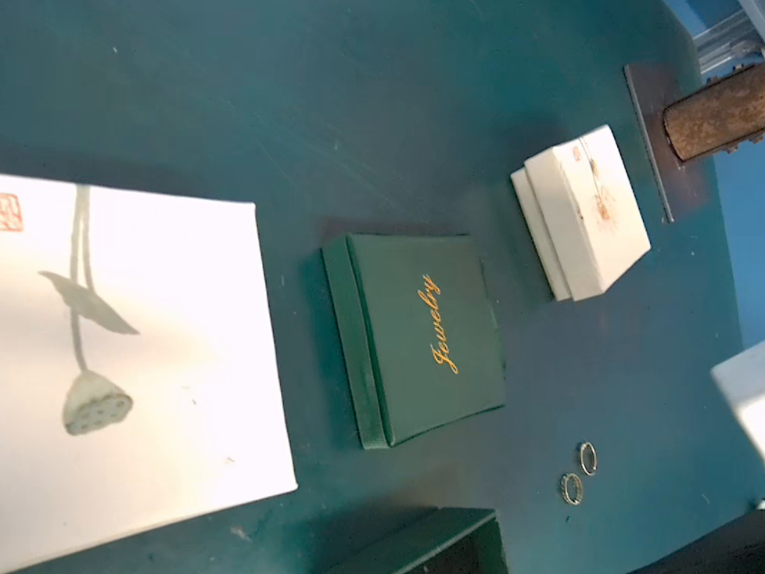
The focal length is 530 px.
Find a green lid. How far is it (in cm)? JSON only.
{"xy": [422, 331], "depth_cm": 22.8}
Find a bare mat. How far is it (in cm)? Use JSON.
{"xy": [199, 39], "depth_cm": 20.3}
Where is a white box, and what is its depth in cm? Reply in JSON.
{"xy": [85, 365], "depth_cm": 13.0}
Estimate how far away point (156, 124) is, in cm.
18.7
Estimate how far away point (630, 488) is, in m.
0.367
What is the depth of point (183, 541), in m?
0.172
